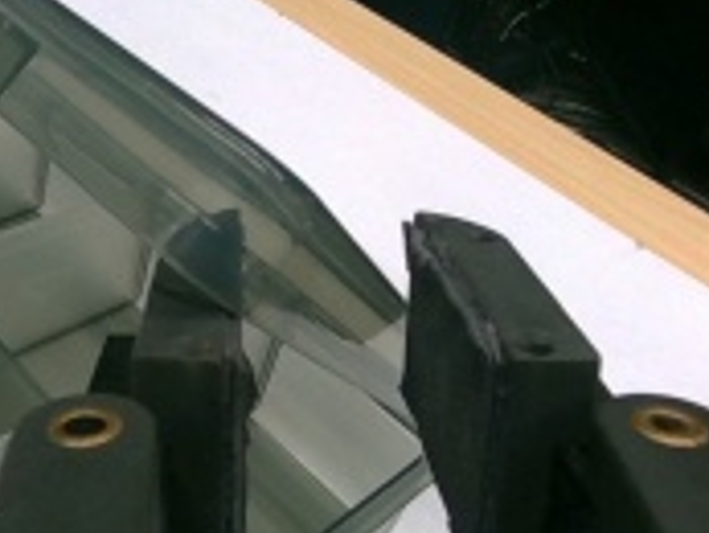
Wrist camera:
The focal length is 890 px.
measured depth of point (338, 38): 47.2 centimeters
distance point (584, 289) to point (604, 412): 24.7 centimeters
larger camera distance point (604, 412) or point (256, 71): point (256, 71)
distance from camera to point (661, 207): 42.6 centimeters
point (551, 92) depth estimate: 198.8 centimeters
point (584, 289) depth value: 31.6 centimeters
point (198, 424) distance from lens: 7.6 centimeters
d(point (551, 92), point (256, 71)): 170.5 centimeters
